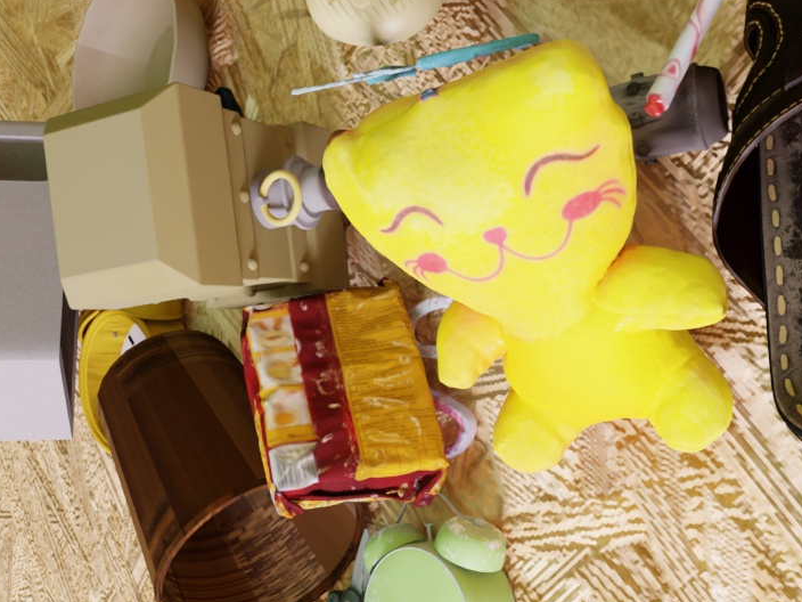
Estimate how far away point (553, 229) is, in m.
0.407
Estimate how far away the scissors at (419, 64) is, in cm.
57.5
